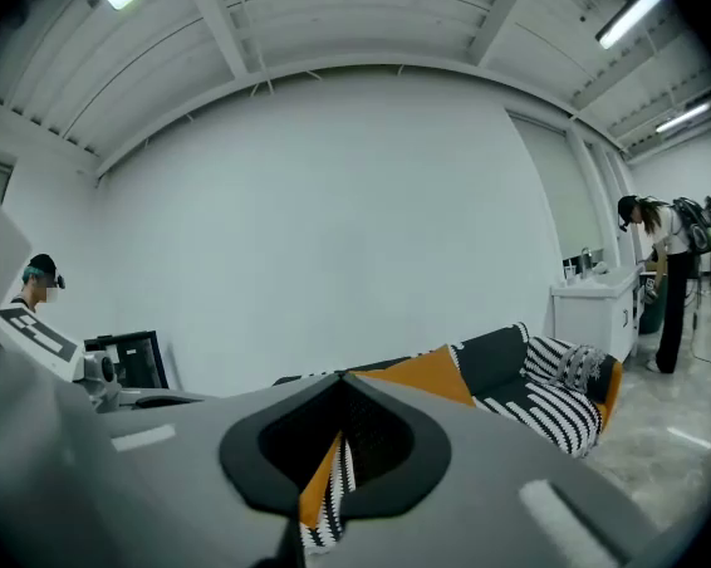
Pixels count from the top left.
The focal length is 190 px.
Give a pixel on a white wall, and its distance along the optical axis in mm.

(322, 224), 994 mm

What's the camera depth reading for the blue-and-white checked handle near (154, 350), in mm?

I don't see a blue-and-white checked handle.

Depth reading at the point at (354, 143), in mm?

Measured from the camera, the point at (354, 143) is 1018 mm away.

